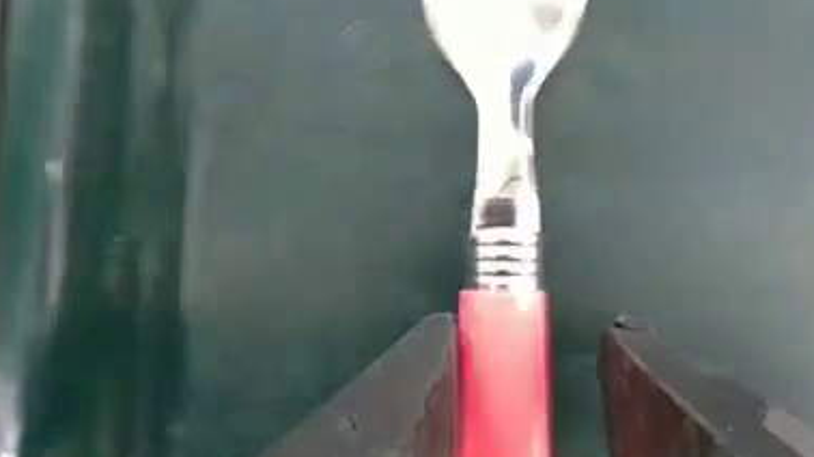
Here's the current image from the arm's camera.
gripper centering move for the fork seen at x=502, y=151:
Left 0.4 cm / up 2.7 cm
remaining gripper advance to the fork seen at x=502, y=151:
1.4 cm
